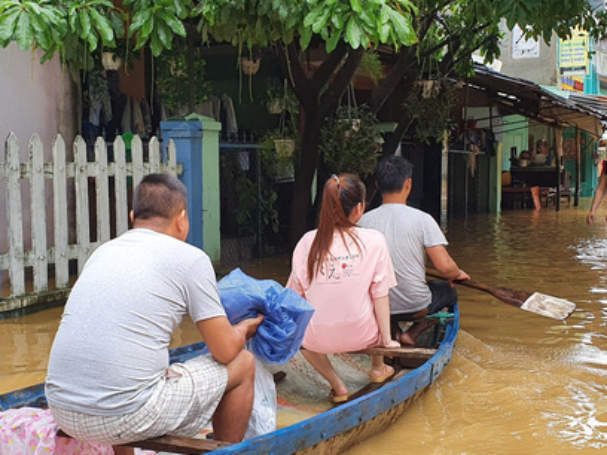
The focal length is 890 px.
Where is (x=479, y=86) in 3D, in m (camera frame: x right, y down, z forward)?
(3.68, -2.93, 18.70)

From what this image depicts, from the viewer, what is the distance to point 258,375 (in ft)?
13.6

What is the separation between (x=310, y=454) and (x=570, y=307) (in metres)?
3.38

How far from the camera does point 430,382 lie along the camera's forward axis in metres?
5.33

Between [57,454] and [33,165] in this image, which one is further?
[33,165]

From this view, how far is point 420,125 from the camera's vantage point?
1472 cm

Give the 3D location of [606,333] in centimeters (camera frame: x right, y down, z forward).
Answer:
(252, 89, 744)

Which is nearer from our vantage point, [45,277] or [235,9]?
[235,9]

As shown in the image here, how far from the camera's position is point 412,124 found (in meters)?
16.0

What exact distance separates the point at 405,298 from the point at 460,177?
15.4 meters

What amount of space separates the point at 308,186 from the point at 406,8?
14.8 feet

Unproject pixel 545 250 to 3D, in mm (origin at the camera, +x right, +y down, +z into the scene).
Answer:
(3670, 351, 13573)

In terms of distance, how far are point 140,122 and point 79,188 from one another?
10.8ft

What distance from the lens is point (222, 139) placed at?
39.3ft

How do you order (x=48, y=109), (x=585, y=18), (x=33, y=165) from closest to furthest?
(x=33, y=165) → (x=48, y=109) → (x=585, y=18)

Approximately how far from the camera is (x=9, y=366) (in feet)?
20.4

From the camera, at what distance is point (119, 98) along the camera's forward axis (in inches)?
437

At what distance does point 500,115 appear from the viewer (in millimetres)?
21197

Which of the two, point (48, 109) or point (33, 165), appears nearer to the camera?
point (33, 165)

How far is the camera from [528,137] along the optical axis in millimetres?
27718

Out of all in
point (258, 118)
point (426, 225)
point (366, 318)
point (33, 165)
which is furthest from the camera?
point (258, 118)

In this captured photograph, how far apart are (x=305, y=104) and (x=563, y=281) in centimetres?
361

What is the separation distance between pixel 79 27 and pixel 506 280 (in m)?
6.28
